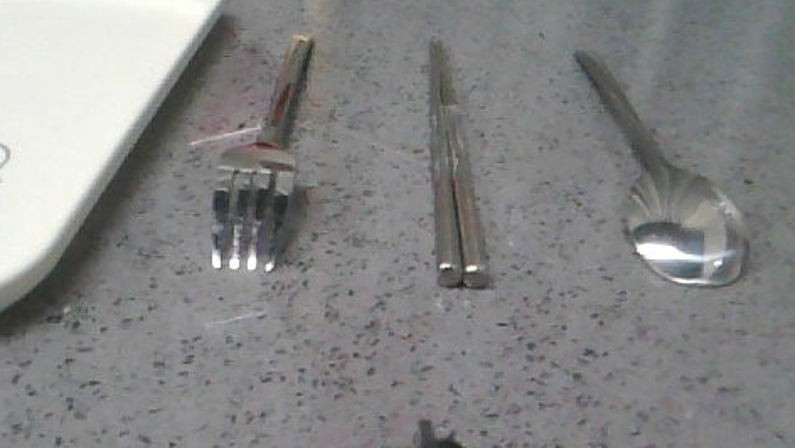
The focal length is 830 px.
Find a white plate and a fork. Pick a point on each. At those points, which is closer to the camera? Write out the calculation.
White plate: at (26, 71), depth ≈ 32.3 cm
Fork: at (256, 172), depth ≈ 24.4 cm
Compare the depths: 24.4 < 32.3
Answer: fork
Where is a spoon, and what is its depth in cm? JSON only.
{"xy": [684, 226], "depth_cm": 26.3}
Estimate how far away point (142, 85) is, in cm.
32.1
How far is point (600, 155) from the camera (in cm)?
30.5
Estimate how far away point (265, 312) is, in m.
0.216
